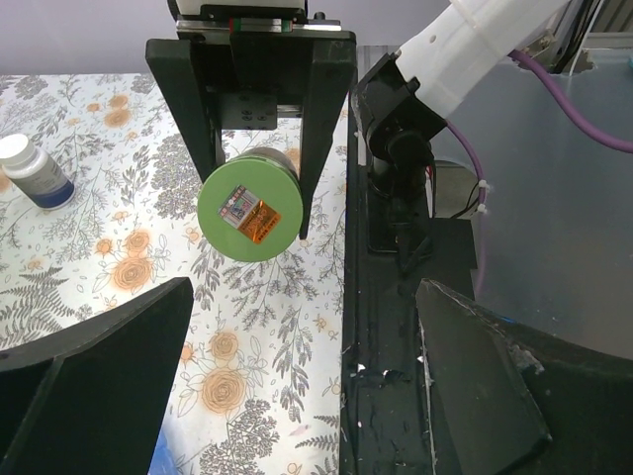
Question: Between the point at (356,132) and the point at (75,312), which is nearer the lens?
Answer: point at (75,312)

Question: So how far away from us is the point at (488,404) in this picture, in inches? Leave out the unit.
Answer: 3.6

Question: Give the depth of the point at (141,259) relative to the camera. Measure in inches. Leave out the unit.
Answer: 17.2

